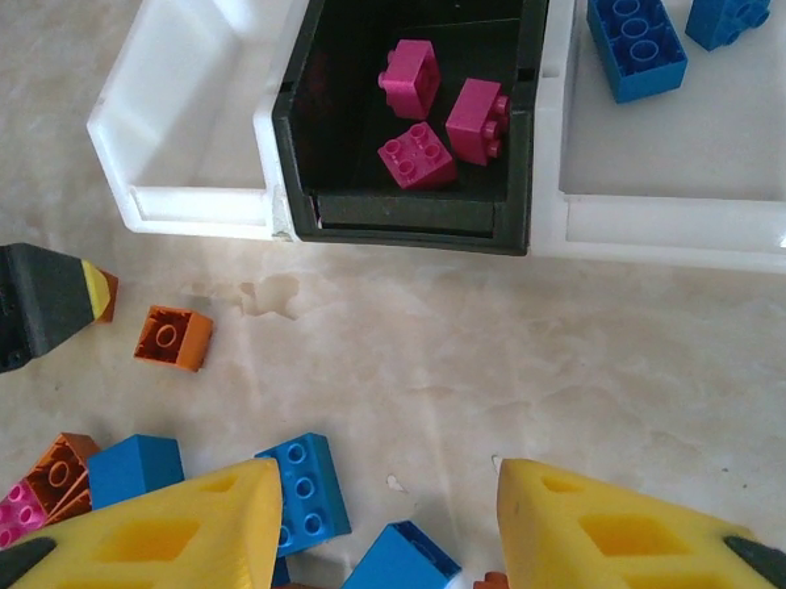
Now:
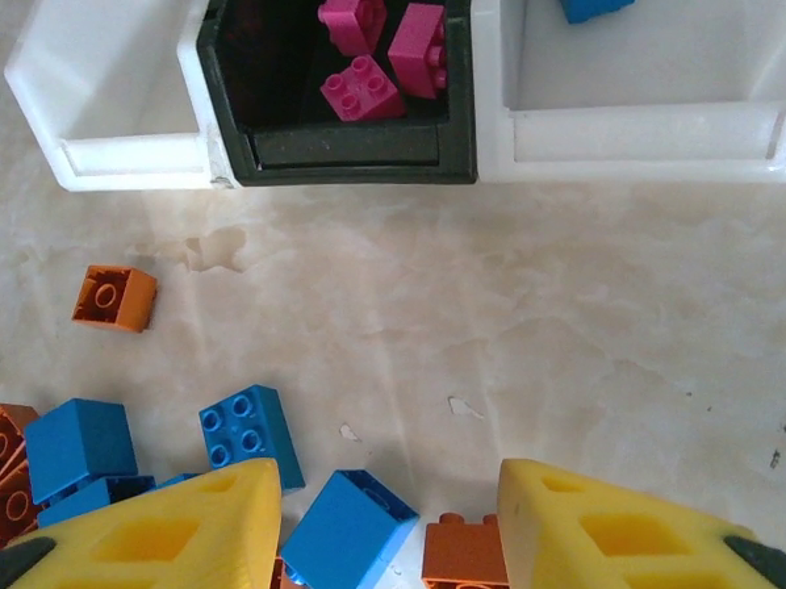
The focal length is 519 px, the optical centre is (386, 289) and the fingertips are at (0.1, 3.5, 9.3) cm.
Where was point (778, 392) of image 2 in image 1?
out of view
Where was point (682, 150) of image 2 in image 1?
[724, 241]
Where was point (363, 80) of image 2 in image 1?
[420, 147]
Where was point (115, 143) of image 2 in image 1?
[182, 193]
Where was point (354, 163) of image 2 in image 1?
[411, 229]
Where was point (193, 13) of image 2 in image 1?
[270, 84]
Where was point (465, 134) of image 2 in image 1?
[521, 213]
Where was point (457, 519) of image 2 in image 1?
[502, 578]
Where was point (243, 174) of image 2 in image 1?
[305, 231]
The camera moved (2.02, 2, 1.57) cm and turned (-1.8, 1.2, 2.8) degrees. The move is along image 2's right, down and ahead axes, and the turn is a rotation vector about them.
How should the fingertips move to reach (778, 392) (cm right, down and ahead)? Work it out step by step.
Same point in image 1: out of view, so can't triangulate
Depth ~ 18.8 cm
Right of the camera ~ 14.4 cm
Down from the camera ~ 3.8 cm
Offset = (right, down, depth) - fingertips = (14.4, 3.8, 18.8) - (0.1, 3.5, 9.3) = (14.3, 0.3, 9.5) cm
Would the fingertips close on that exact spot? no
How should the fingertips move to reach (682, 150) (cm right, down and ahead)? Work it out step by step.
Same point in image 1: (724, 241)
Lens distortion: small
Corrected for the turn = (724, 241) rotated by (1.8, -1.2, -2.8) degrees = (707, 209)
Shift in y = 209 - 150 = 59 px
Pixels from centre = 209 - 289 = -80 px
Depth = (focal length * move down - pixels from centre * move ahead) / shift = (519 * 2 - (-80) * 1.57) / 59 = (1038 - (-125.6)) / 59 = 1163.6 / 59 = 19.7 cm
Right of the camera = (x - centre x) * depth / focal length = (682 - 386) * 19.7 / 519 = 11.2 cm
Down from the camera = (y - centre y) * depth / focal length = (150 - 289) * 19.7 / 519 = -5.3 cm
Offset = (right, down, depth) - fingertips = (11.2, -5.3, 19.7) - (0.1, 3.5, 9.3) = (11.1, -8.8, 10.4) cm
Would the fingertips close on that exact spot? no
